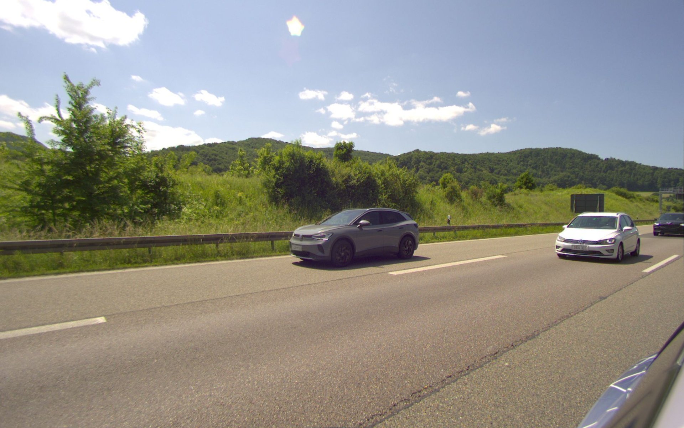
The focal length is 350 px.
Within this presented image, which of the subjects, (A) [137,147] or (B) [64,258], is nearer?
(B) [64,258]

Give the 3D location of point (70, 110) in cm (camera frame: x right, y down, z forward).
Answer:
(-952, -341, 1261)

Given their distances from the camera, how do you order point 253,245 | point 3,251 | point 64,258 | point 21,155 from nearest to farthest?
1. point 3,251
2. point 64,258
3. point 253,245
4. point 21,155

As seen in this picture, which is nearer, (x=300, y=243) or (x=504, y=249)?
(x=300, y=243)

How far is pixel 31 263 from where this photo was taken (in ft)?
27.5

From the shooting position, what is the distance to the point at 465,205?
29.3 meters

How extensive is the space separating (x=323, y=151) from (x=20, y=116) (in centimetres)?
1375

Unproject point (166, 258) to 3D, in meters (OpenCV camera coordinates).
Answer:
(-4.89, 1.34, 10.12)

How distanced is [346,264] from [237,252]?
3909mm

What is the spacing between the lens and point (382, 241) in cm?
1064

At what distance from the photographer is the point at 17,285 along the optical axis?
7.12 metres

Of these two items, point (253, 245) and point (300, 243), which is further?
point (253, 245)

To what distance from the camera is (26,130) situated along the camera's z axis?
1293 cm

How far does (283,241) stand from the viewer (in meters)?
13.1

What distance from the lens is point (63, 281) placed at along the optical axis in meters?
7.49

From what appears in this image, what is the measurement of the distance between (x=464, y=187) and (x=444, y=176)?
10.9ft

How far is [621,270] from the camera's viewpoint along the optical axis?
29.9ft

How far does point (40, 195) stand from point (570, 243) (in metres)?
19.0

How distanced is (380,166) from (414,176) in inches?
109

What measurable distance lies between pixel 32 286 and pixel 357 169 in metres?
18.3

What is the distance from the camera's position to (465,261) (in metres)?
10.7

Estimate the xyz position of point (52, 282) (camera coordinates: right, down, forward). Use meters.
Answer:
(-5.93, 1.45, 7.37)

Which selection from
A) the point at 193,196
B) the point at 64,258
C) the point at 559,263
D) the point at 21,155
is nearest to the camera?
the point at 64,258
